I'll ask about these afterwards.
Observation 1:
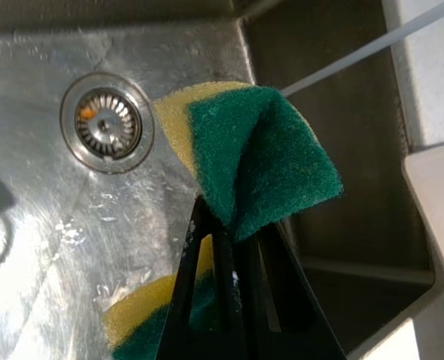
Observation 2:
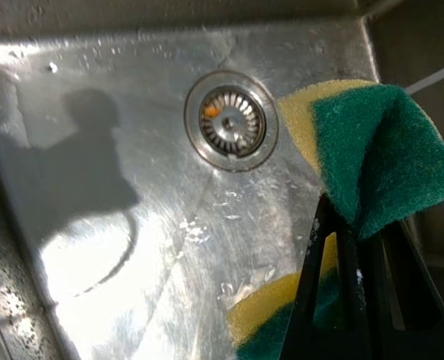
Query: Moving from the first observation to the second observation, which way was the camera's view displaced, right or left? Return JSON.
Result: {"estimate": "left"}
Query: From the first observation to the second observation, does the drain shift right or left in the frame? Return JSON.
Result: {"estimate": "right"}
